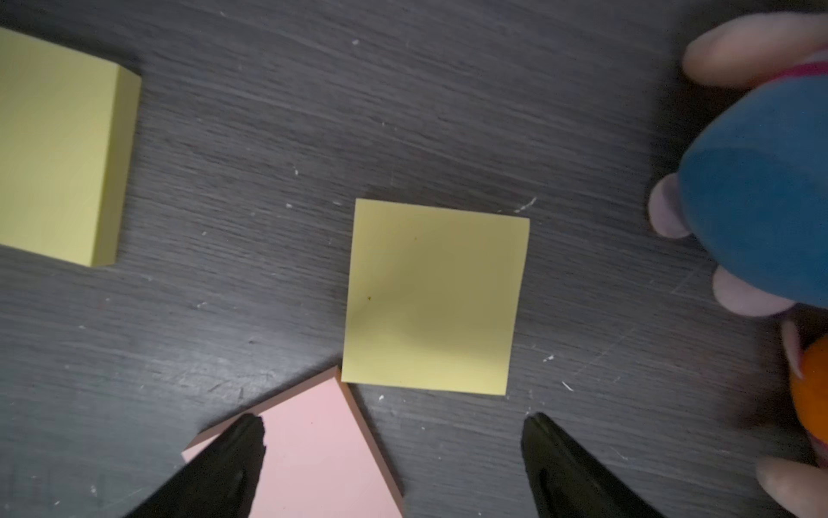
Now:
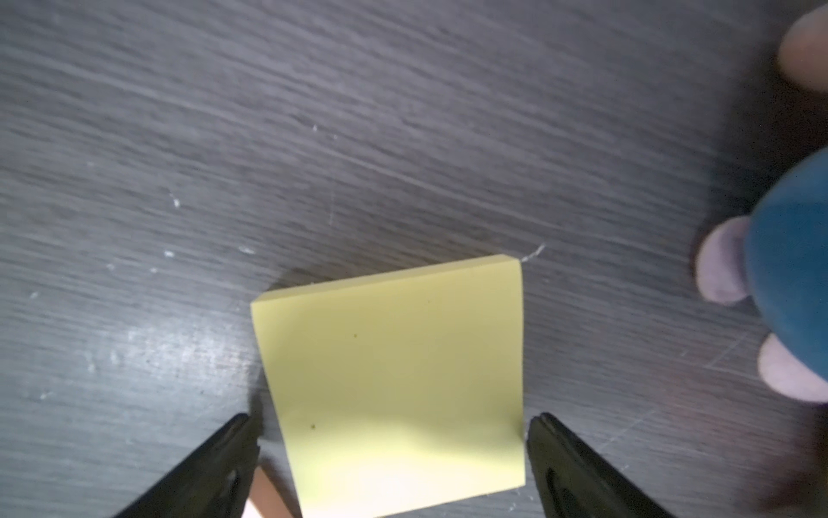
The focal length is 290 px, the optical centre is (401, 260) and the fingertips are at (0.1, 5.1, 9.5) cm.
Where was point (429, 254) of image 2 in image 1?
[457, 204]
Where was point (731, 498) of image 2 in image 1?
[713, 413]
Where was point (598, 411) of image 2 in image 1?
[589, 328]
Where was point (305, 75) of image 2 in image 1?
[378, 92]
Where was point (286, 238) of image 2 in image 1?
[362, 194]
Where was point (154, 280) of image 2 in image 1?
[278, 223]
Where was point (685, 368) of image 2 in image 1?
[654, 293]
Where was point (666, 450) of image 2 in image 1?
[650, 364]
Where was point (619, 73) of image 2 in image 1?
[577, 83]
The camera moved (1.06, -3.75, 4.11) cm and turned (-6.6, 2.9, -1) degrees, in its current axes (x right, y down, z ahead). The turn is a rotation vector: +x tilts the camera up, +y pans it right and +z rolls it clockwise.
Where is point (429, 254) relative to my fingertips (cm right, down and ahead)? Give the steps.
In image 1: (457, 204)
Lens distortion: small
With the camera's turn undone = (457, 204) rotated by (6.6, -2.9, 1) degrees = (445, 170)
Disparity in y = 170 - 254 = -84 px
Pixels from centre = 170 - 260 = -90 px
Depth = (focal length * move down - pixels from centre * move ahead) / disparity = (290 * (-3.75) - (-90) * 4.11) / (-84) = (-1087.5 - (-369.9)) / (-84) = -717.6 / (-84) = 8.5 cm
Right of the camera = (x - centre x) * depth / focal length = (429 - 401) * 8.5 / 290 = 0.8 cm
Down from the camera = (y - centre y) * depth / focal length = (254 - 260) * 8.5 / 290 = -0.2 cm
Offset = (right, down, depth) - fingertips = (0.8, -0.2, 8.5) - (0.1, 5.1, 9.5) = (0.7, -5.3, -1.0) cm
If I closed now, would that point be between the fingertips? no
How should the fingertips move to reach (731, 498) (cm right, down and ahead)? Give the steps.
In image 1: (713, 413)
Lens distortion: small
With the camera's turn undone = (713, 413) rotated by (6.6, -2.9, 1) degrees = (666, 371)
Disparity in y = 371 - 498 = -127 px
Pixels from centre = 371 - 260 = 111 px
Depth = (focal length * move down - pixels from centre * move ahead) / disparity = (290 * (-3.75) - 111 * 4.11) / (-127) = (-1087.5 - 456.21) / (-127) = -1543.71 / (-127) = 12.2 cm
Right of the camera: about 13.9 cm
Down from the camera: about 9.3 cm
Offset = (right, down, depth) - fingertips = (13.9, 9.3, 12.2) - (0.1, 5.1, 9.5) = (13.8, 4.2, 2.7) cm
If I closed now, would that point be between the fingertips? no
